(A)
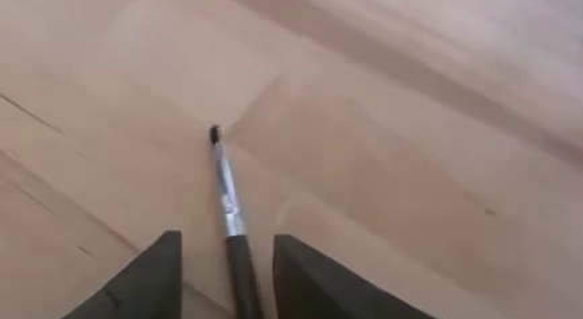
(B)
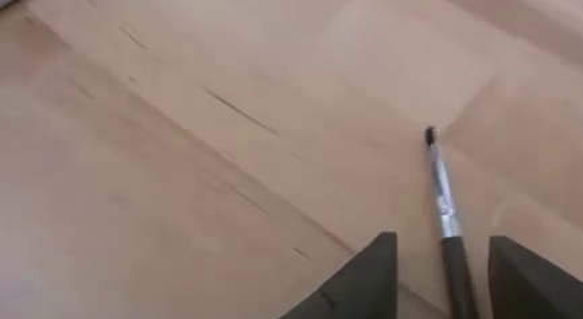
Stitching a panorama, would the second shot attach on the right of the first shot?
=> no
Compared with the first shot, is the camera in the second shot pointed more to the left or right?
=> left
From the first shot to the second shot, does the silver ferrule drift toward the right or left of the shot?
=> right
